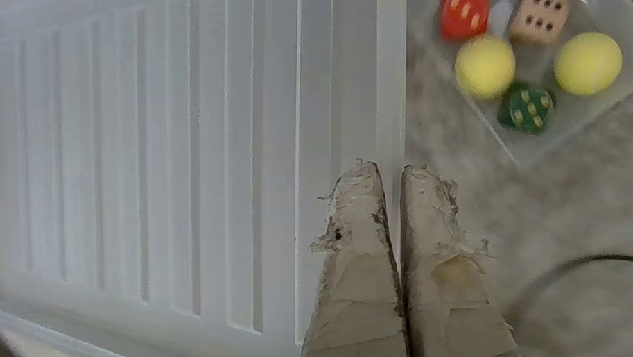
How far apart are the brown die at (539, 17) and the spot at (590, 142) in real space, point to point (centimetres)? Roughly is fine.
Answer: 16 cm
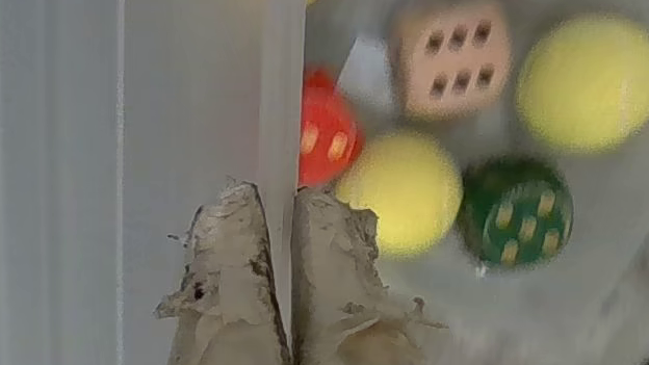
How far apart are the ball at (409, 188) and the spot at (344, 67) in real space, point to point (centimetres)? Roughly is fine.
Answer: 8 cm
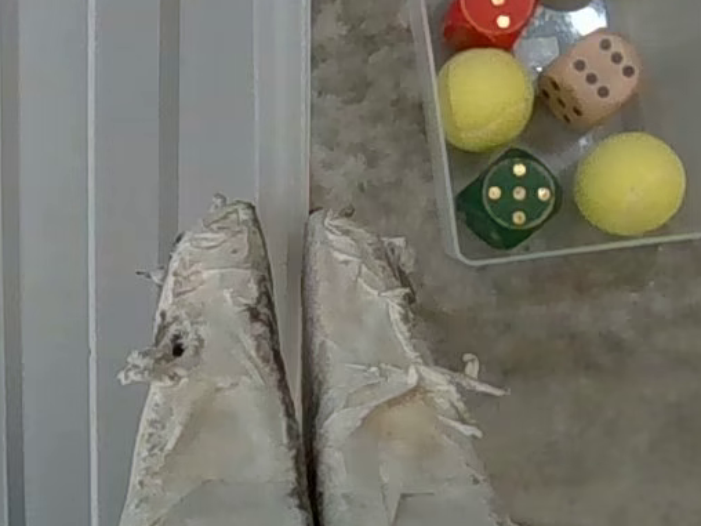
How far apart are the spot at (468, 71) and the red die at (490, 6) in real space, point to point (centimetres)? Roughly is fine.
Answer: 5 cm
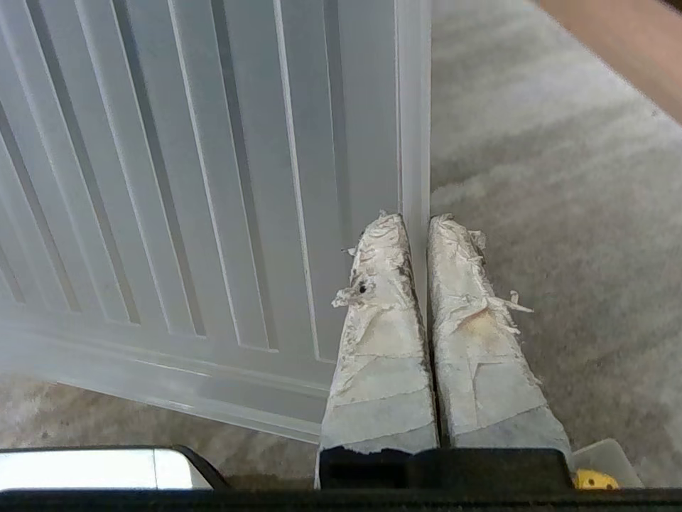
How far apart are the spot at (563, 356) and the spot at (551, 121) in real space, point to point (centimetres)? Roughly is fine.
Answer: 55 cm
